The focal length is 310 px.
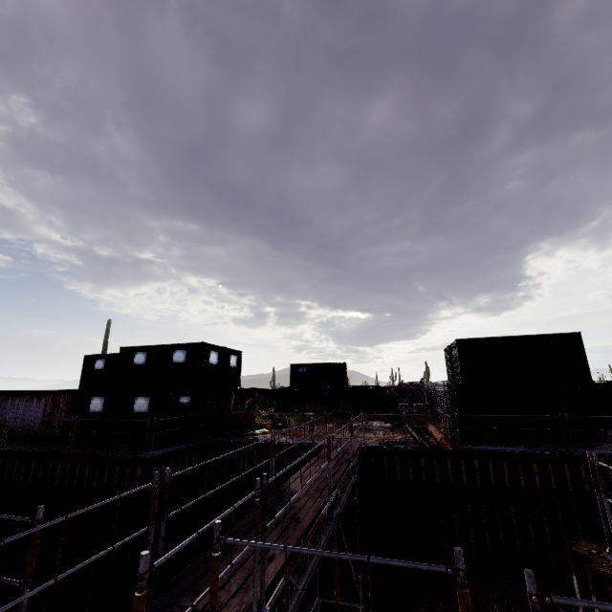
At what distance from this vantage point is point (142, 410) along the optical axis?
49.7 ft

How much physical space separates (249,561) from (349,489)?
6.19 meters

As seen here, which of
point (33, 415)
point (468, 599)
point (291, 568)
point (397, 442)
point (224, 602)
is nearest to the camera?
point (468, 599)

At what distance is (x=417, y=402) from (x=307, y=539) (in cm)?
3023

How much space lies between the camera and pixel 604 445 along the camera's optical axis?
42.1 ft

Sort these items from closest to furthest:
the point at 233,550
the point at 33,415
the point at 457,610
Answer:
the point at 233,550 < the point at 457,610 < the point at 33,415

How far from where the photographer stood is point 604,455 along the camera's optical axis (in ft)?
36.7

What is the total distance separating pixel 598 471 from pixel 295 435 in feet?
43.0

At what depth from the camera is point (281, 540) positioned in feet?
16.8

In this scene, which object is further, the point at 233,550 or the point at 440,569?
the point at 233,550

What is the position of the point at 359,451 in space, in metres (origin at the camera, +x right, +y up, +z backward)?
(2.16, -5.93, -12.45)

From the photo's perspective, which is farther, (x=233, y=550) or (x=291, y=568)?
(x=233, y=550)

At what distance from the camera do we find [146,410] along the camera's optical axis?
49.5 ft

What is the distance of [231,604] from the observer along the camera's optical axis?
3.60 m

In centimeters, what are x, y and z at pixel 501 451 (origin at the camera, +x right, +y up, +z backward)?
(765, -571, -1198)

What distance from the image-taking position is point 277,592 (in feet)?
12.9

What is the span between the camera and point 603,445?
12828 mm

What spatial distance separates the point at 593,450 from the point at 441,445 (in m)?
5.46

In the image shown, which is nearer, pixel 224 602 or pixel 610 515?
pixel 224 602

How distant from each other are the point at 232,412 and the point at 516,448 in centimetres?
1377

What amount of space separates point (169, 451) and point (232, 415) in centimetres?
470

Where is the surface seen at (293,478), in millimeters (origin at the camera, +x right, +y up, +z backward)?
(-363, -4852, -8602)

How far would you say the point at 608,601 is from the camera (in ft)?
13.4
